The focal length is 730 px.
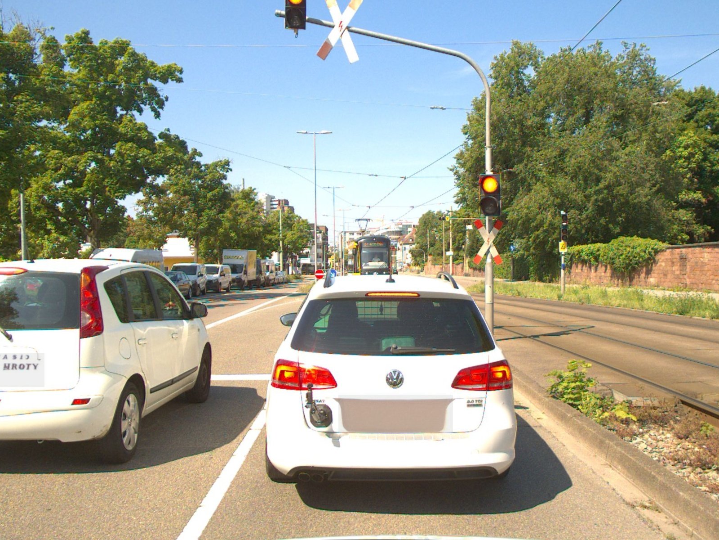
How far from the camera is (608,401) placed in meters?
7.67

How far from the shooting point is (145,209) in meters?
44.8

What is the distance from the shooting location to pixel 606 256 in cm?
4135

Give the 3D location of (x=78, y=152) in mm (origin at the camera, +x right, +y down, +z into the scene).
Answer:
(-13108, -5241, 34208)

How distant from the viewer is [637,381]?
8.55 m

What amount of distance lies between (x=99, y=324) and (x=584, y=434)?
4.27 m

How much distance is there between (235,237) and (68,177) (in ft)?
99.8

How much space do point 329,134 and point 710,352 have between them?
3979 cm

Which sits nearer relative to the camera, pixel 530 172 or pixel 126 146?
pixel 126 146

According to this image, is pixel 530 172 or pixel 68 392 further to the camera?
pixel 530 172

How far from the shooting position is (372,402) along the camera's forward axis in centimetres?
443

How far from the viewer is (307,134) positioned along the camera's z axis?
1927 inches

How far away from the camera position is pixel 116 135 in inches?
1322

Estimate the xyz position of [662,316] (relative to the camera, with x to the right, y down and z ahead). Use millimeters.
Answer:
(8099, 1175, 19234)

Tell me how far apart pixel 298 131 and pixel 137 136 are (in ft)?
58.1

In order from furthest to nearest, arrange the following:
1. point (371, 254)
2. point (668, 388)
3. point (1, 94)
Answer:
point (371, 254)
point (1, 94)
point (668, 388)

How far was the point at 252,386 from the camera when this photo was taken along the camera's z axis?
9.35 metres

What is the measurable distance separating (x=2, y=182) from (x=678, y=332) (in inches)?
818

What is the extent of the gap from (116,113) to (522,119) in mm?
31411

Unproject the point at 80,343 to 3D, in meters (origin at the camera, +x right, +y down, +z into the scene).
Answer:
(-2.13, 0.53, 5.61)

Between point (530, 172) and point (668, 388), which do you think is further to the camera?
point (530, 172)

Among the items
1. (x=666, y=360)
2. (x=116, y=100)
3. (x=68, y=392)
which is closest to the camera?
(x=68, y=392)

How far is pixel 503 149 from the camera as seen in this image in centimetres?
5560
